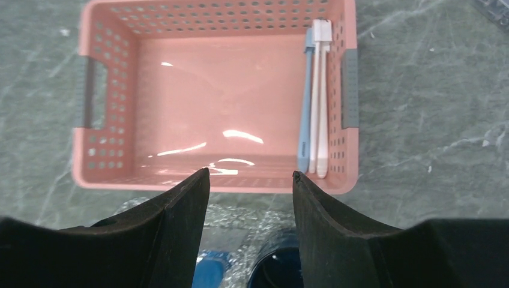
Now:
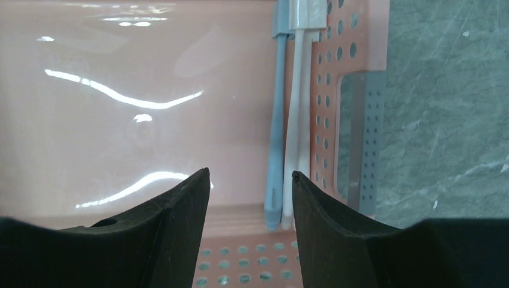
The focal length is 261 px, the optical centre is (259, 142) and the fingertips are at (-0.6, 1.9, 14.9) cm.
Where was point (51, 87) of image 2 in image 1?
[181, 78]
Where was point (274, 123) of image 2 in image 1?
[304, 100]
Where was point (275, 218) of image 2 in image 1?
[305, 163]
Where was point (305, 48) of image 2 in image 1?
[321, 54]
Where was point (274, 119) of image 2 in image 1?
[304, 98]
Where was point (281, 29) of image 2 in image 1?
[308, 45]
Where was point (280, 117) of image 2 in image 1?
[308, 97]
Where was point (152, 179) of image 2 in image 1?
[227, 135]
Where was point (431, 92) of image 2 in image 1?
[412, 86]
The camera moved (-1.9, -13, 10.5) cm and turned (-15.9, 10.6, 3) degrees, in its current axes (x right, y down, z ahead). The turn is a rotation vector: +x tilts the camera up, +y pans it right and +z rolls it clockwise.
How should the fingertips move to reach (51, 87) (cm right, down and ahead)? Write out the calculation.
Same point in image 1: (181, 78)
Lens distortion: small
Without the rotation = (181, 78) rotated by (15.9, -10.6, -3) degrees = (104, -10)
Parallax in y = -10 − 87 = -97 px
Pixels from centre = -10 − 142 = -152 px
Depth = (focal length × move down − pixels from centre × move ahead) / parallax = (261 × (-13) − (-152) × 10.5) / (-97) = (-3393 − (-1596)) / (-97) = -1797 / (-97) = 18.5 cm
Right of the camera ≈ -14.9 cm
Down from the camera ≈ -3.9 cm
From the fingertips = (right, down, depth) − fingertips = (-14.9, -3.9, 18.5) − (-0.6, 1.9, 14.9) = (-14.3, -5.8, 3.6) cm
Between the fingers? no
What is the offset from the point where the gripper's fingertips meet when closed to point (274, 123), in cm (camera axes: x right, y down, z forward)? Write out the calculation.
Same point in image 1: (304, 100)
Lens distortion: small
Without the rotation = (304, 100) rotated by (15.9, -10.6, -3) degrees = (252, 20)
Parallax in y = 20 − 123 = -103 px
Pixels from centre = 20 − 142 = -122 px
Depth = (focal length × move down − pixels from centre × move ahead) / parallax = (261 × (-13) − (-122) × 10.5) / (-103) = (-3393 − (-1281)) / (-103) = -2112 / (-103) = 20.5 cm
Right of the camera = (x − centre x) × depth / focal length = (274 − 259) × 20.5 / 261 = 1.2 cm
Down from the camera = (y − centre y) × depth / focal length = (123 − 142) × 20.5 / 261 = -1.5 cm
From the fingertips = (right, down, depth) − fingertips = (1.2, -1.5, 20.5) − (-0.6, 1.9, 14.9) = (1.8, -3.4, 5.6) cm
Between the fingers? no
